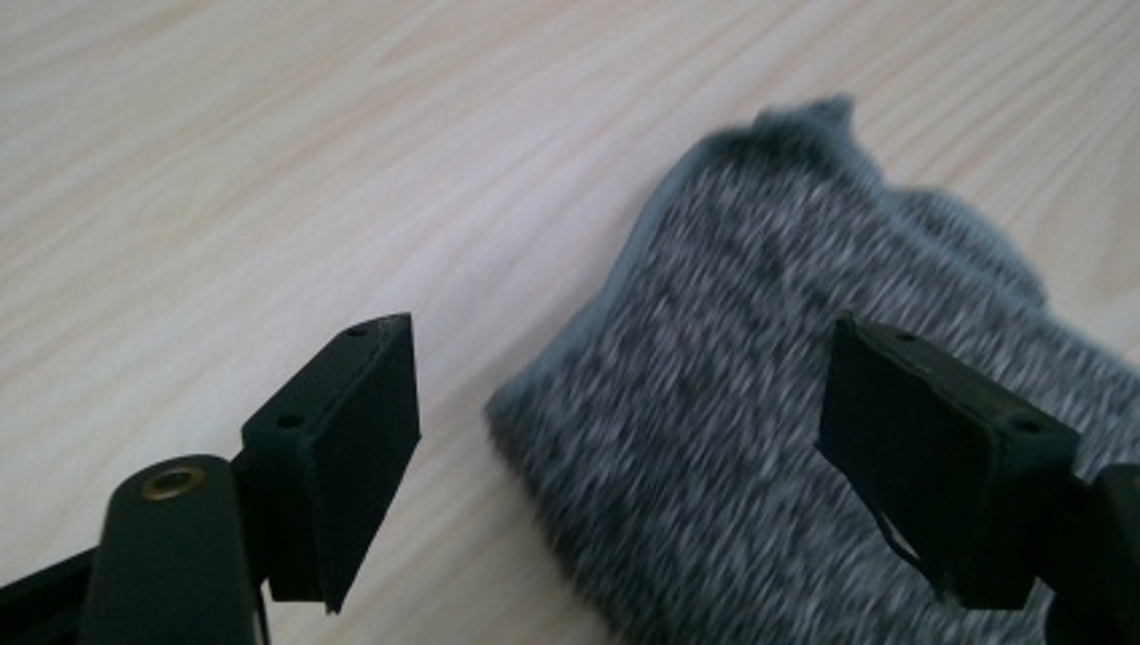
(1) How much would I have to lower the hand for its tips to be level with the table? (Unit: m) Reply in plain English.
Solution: I'd estimate 0.043 meters.
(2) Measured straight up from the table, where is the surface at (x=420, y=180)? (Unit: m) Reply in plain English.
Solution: It's 0.000 meters up.
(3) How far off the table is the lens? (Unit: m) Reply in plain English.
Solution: It's 0.153 meters up.
